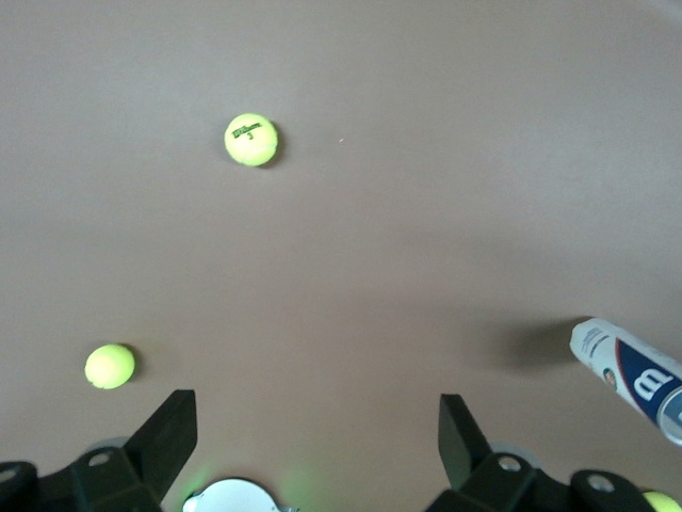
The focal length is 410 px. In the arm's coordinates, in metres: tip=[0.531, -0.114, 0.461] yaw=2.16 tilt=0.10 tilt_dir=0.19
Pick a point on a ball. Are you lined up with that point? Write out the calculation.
Ball: at (249, 133)
Going straight down, the gripper lands at: (349, 245)
Gap right in the picture ≈ -0.125 m
Gap up in the picture ≈ 0.159 m
Picture right, in the arm's axes = (cos(yaw), sin(yaw)) = (cos(2.16), sin(2.16)) = (-0.556, 0.831)
Picture up, in the arm's axes = (-sin(yaw), cos(yaw)) = (-0.831, -0.556)
Move = gap right × picture right + gap up × picture up = -0.125 × (-0.556, 0.831) + 0.159 × (-0.831, -0.556) = (-0.063, -0.192) m
Target = tip + move = (0.531, -0.114) + (-0.063, -0.192) = (0.468, -0.306) m
Length of the move = √((-0.063)² + (-0.192)²) = 0.202 m
Lined up (within 0.02 m)? 0.202 ≥ 0.02, so no
